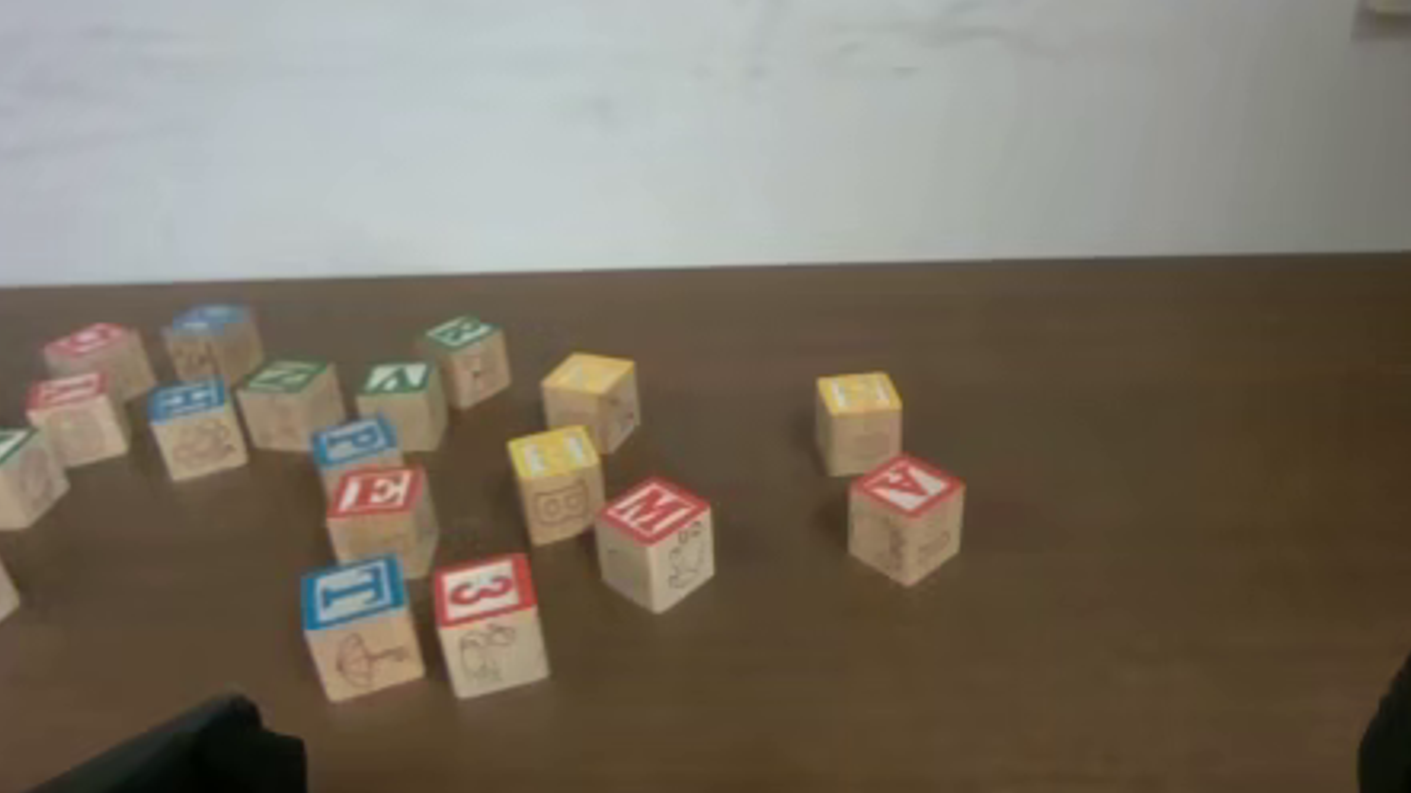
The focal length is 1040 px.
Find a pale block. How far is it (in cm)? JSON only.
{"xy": [654, 529], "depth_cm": 35.5}
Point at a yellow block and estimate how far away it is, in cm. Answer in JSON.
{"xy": [548, 452], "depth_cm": 39.7}
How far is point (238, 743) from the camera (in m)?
0.089
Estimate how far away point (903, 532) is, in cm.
36.3
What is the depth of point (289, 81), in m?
0.570
